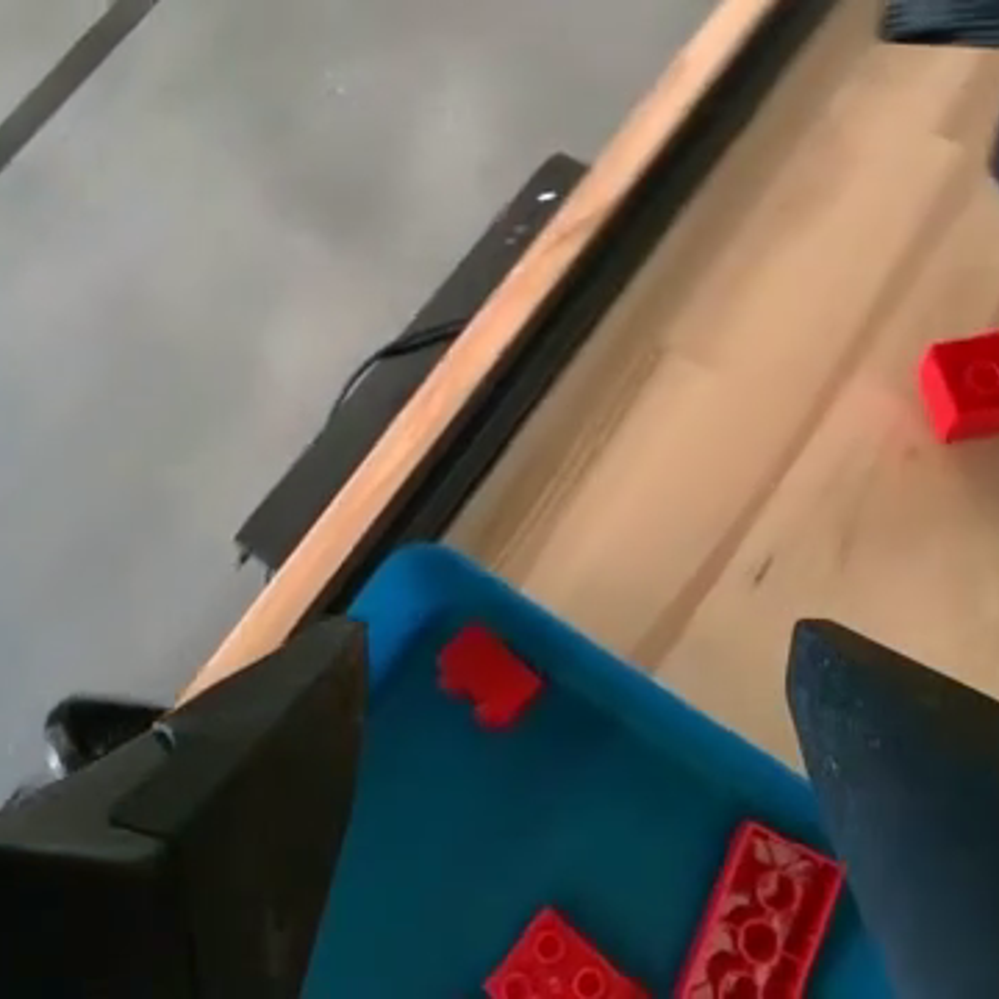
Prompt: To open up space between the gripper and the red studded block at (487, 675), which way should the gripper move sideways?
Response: right

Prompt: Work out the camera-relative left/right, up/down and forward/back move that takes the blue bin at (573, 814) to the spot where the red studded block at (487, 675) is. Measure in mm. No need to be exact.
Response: left 30 mm, then up 53 mm, then back 21 mm

